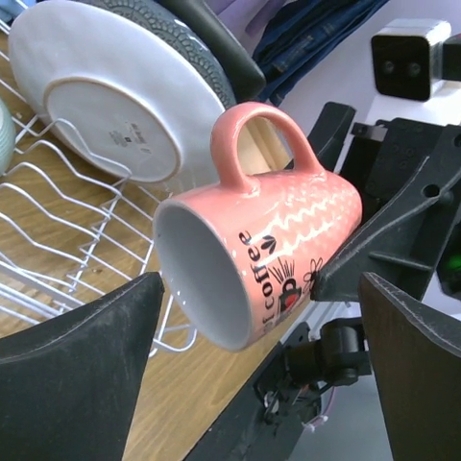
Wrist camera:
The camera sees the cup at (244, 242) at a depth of 0.133 metres.
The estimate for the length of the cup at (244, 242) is 0.093 metres.
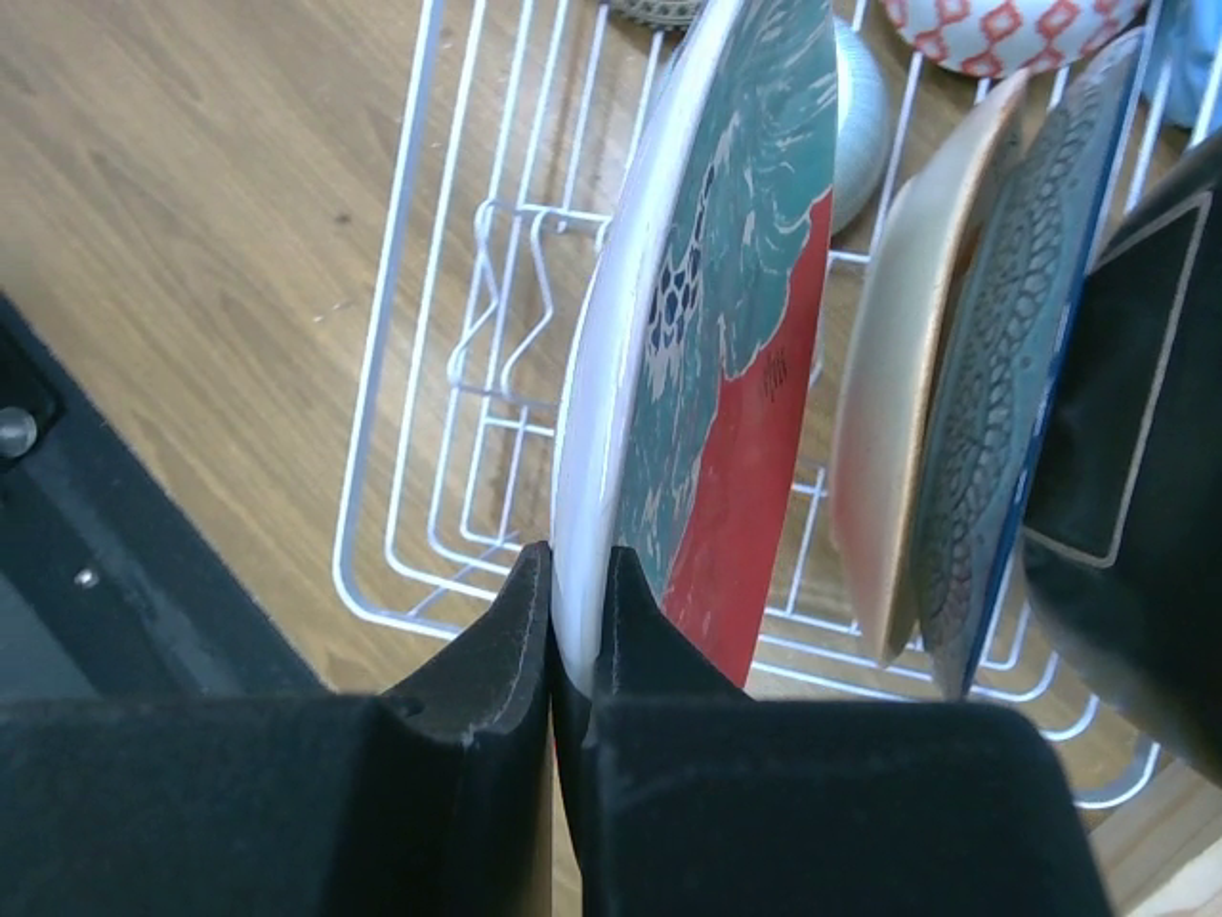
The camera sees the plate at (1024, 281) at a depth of 0.164 metres.
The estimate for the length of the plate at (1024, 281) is 0.149 metres.
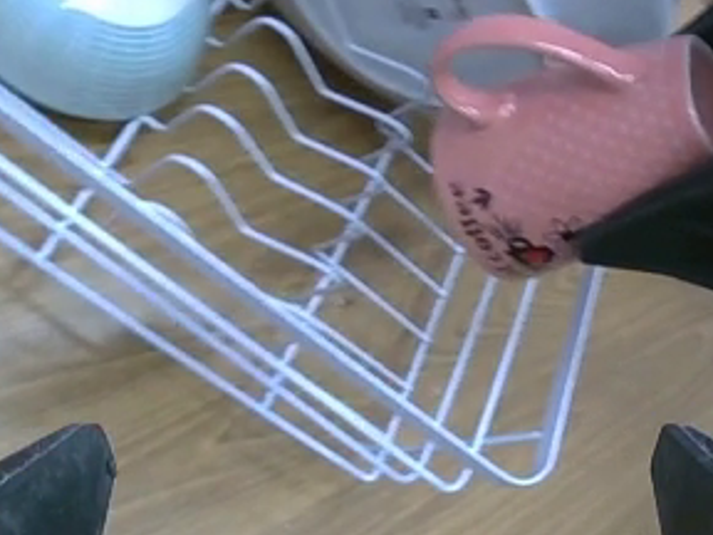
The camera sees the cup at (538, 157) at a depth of 0.303 metres.
